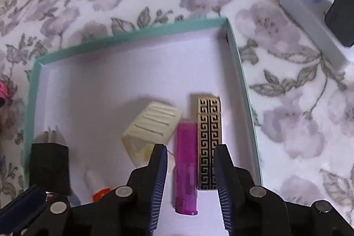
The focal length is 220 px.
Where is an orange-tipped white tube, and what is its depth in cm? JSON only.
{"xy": [95, 185], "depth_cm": 19.0}
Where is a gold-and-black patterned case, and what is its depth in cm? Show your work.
Position in the image: (208, 142)
Opposite edges: (208, 96), (210, 189)
Size in pixels = sqrt((210 - 208)^2 + (189 - 96)^2) = 93 px
Real size ≈ 7.9 cm
Distance = focal length * real size / size in pixels = 220 * 7.9 / 93 = 18.7 cm
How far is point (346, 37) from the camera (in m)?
0.169
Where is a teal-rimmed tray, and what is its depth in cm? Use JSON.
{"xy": [237, 70], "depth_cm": 19.7}
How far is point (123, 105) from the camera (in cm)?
21.4
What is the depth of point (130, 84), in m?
0.221
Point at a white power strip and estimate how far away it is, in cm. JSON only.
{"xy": [319, 19], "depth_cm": 19.2}
